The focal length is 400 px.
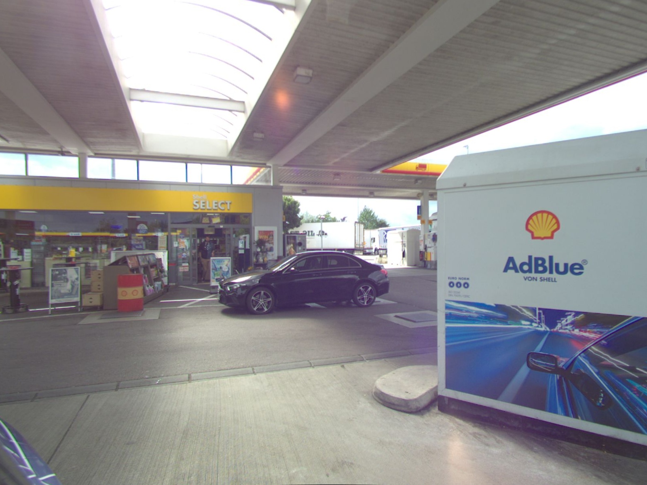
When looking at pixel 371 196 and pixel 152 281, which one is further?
pixel 371 196

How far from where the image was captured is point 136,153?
15589mm

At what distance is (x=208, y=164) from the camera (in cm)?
1684

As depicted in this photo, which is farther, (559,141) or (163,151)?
(163,151)

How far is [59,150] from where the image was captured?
14.8 m

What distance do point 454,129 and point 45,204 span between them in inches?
613

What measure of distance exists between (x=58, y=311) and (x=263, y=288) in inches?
216

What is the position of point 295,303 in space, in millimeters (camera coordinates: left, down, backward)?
(670, 1452, -9919)

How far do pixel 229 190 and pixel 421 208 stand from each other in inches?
546

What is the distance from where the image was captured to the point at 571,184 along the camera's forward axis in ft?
9.79

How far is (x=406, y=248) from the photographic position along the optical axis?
88.8ft

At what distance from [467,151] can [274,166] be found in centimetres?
1451

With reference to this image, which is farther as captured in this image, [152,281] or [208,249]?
[208,249]

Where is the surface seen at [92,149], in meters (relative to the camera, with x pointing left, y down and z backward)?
(8.21, -3.21, -14.58)

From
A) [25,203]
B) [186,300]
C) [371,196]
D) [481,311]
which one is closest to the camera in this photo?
[481,311]

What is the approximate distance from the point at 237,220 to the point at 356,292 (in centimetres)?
1203

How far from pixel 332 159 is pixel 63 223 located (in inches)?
565

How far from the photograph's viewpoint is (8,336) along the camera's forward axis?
7.62 meters

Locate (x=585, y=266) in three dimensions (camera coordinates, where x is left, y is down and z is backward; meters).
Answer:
(-1.94, 0.17, -2.93)

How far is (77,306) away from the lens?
11.4 meters

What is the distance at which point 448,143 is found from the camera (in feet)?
11.7

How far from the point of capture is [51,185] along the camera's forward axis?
14638 mm

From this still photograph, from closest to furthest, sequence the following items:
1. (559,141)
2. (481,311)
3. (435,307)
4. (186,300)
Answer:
(559,141)
(481,311)
(435,307)
(186,300)
